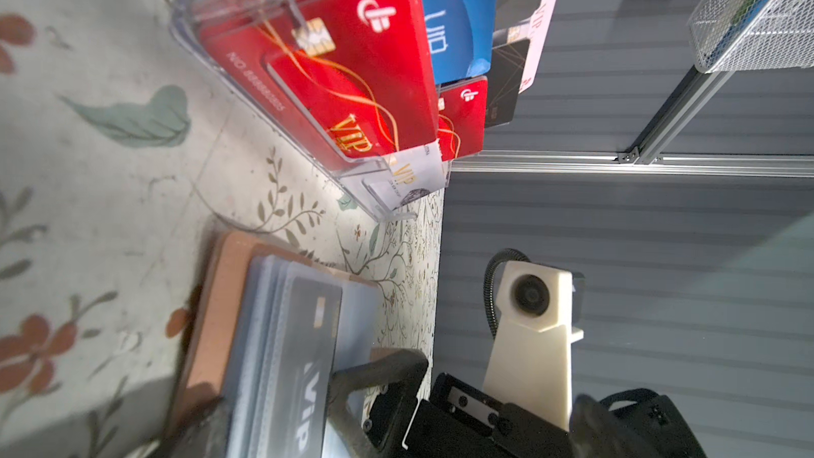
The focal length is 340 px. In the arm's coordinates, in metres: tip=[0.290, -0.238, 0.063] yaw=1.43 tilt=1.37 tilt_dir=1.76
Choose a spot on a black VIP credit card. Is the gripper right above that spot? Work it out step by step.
Black VIP credit card: pixel (304, 363)
Spot straight below the gripper: (260, 398)
Offset right in the image ≈ 0.025 m
Offset up in the image ≈ -0.004 m
Image right, in the arm's axes = (cos(yaw), sin(yaw)) = (cos(1.43), sin(1.43)) = (0.140, 0.990)
Image up, in the arm's axes = (-sin(yaw), cos(yaw)) = (-0.990, 0.140)
Move = offset right * image right + offset up * image up = 0.025 * (0.140, 0.990) + (-0.004) * (-0.990, 0.140) = (0.007, 0.024) m
Target = tip + move = (0.290, -0.238) + (0.007, 0.024) = (0.297, -0.214) m
Distance to move = sqrt(0.007^2 + 0.024^2) = 0.025 m
Lined up (within 0.02 m)? 0.025 >= 0.02, so no
